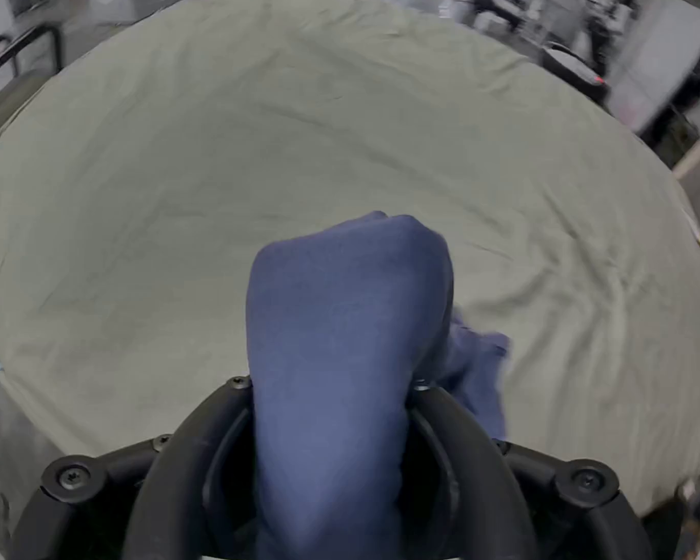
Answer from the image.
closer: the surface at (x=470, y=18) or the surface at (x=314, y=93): The surface at (x=314, y=93).
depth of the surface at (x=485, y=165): 31 cm.
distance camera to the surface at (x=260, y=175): 26 cm.
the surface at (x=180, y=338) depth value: 19 cm.
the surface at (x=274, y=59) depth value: 33 cm.
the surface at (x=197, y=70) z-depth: 30 cm.
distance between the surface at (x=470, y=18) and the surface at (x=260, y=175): 360 cm.
